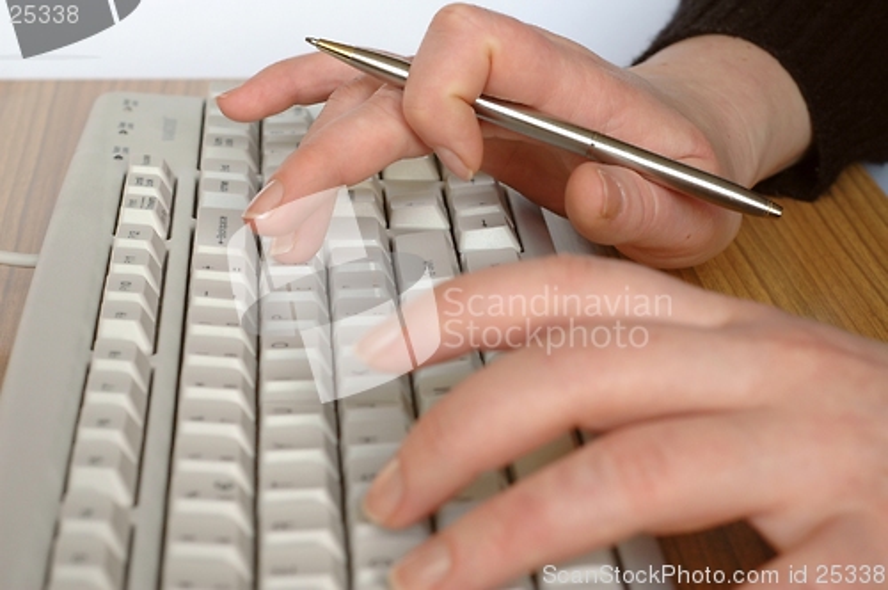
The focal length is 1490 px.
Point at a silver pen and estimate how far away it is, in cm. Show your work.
Pixel: (572, 137)
Endpoints: (309, 41), (782, 212)
Size in the image = √((782 - 309)² + (212 - 41)²) = 503 px
True size ≈ 13.6 cm
Depth = focal length × true size / size in the image = 1490 × 13.6 / 503 = 40.3 cm
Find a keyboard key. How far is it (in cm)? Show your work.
Pixel: (103, 470)
Endpoints: (73, 454), (134, 489)
Size in the image = √((134 - 73)² + (489 - 454)²) = 70 px
True size ≈ 1.5 cm
Depth = focal length × true size / size in the image = 1490 × 1.5 / 70 = 31.9 cm
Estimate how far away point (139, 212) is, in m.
0.394
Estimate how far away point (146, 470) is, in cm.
32.8
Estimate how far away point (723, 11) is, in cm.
49.1
